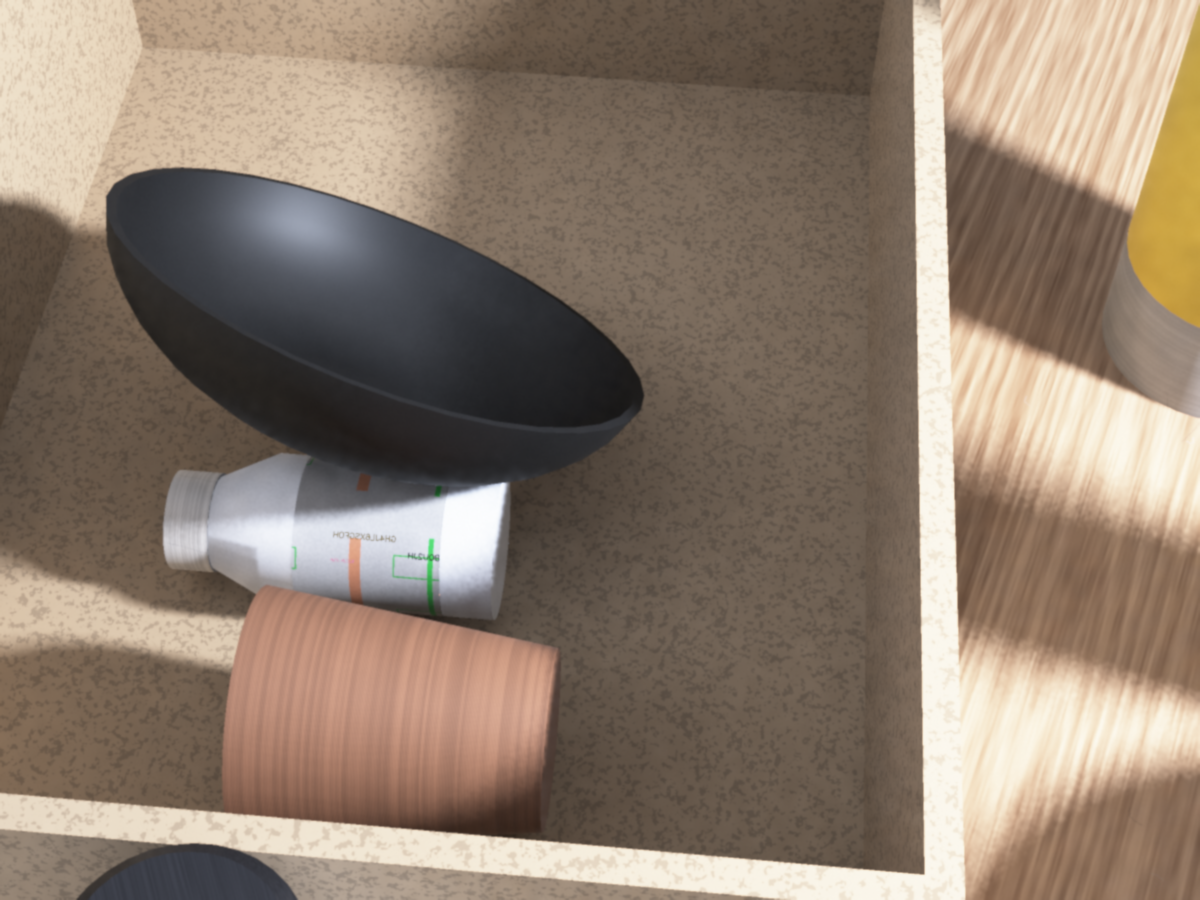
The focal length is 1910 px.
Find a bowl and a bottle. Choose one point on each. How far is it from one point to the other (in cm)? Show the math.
Bowl: pixel (364, 329), depth ≈ 62.0 cm
Bottle: pixel (344, 535), depth ≈ 55.3 cm
Difference in the image plane ≈ 6.4 cm
Depth difference = 62.0 - 55.3 = 6.7 cm
Distance = √(difference in the image plane² + depth difference²) = √(6.4² + 6.7²) = 9.3 cm
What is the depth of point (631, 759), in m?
0.553
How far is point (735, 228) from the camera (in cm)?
68.9
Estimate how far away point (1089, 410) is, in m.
0.640
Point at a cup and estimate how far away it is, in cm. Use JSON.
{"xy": [387, 720], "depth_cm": 49.0}
